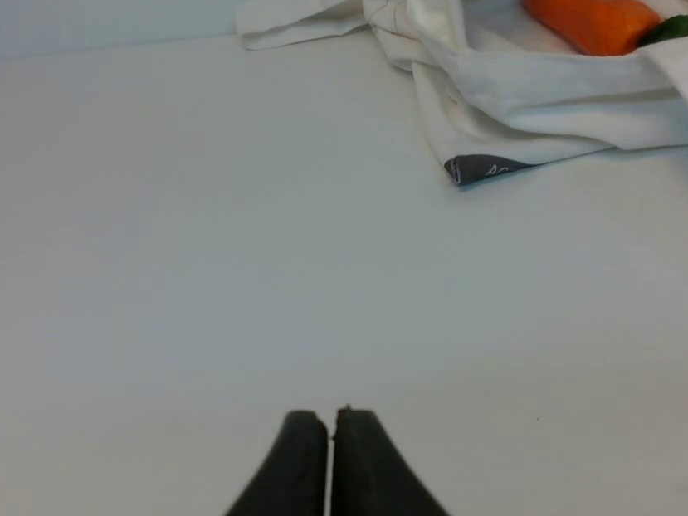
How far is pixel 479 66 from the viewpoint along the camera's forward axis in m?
0.36

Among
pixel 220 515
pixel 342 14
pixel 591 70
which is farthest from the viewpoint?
pixel 342 14

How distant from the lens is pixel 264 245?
35.8 centimetres

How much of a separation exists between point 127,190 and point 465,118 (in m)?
0.18

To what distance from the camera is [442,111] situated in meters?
0.42

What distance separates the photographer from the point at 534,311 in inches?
12.69

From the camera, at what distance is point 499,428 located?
0.911 feet

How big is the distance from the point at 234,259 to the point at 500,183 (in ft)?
0.47

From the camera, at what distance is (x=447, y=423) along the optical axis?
279 millimetres

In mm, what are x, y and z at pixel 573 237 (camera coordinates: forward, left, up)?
(359, -108, 9)

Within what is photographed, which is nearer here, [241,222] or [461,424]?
[461,424]

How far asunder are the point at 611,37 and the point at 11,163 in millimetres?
340

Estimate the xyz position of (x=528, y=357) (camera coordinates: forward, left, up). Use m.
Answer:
(0.303, -0.074, -0.040)

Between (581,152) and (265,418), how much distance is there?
8.94 inches

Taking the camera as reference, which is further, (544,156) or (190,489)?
(544,156)

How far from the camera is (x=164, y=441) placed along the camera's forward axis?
27.3cm

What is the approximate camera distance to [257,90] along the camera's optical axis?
18.66 inches

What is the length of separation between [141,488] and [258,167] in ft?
0.65

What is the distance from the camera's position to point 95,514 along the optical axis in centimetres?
25.1

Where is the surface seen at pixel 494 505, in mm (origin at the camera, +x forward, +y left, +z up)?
(254, -51, -84)

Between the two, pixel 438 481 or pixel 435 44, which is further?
pixel 435 44

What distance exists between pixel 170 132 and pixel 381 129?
12.3cm

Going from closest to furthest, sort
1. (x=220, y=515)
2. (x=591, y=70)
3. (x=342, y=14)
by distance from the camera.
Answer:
(x=220, y=515) < (x=591, y=70) < (x=342, y=14)
